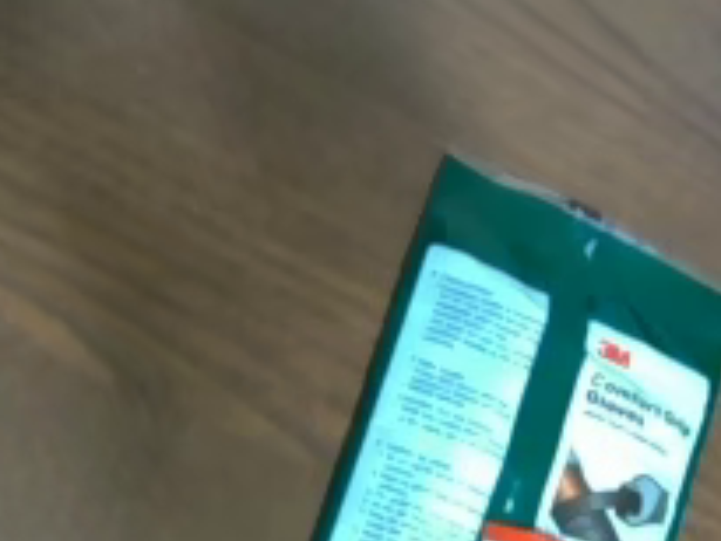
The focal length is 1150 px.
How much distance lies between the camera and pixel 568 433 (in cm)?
41.9

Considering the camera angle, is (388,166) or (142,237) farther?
(388,166)

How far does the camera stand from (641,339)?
446 mm

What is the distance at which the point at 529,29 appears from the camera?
48.0 centimetres

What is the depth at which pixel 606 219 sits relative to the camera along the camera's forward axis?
46.5cm

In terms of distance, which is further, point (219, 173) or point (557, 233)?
point (557, 233)

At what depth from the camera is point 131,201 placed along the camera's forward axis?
40.6 cm

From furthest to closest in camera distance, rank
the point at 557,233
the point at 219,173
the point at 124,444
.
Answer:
the point at 557,233 → the point at 219,173 → the point at 124,444

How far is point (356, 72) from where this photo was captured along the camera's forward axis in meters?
0.45

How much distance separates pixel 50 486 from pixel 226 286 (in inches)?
3.60

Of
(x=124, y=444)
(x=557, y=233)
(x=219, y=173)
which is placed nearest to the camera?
(x=124, y=444)

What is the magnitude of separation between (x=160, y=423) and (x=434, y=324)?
0.343 ft

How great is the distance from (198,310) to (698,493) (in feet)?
0.68

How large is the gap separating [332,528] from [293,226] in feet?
0.36

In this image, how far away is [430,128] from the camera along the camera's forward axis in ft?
1.48

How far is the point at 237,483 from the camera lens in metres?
0.39

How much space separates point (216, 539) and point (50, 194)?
12.9cm

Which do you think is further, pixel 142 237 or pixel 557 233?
pixel 557 233

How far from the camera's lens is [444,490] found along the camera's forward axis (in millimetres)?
397

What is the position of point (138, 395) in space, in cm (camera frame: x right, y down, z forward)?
(-7.4, 4.2, 38.7)

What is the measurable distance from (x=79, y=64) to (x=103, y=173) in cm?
4.0

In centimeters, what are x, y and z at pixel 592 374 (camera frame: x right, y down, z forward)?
(8.9, 4.0, 43.2)

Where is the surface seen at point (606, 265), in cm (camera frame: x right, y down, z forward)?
(9.8, -0.2, 45.3)
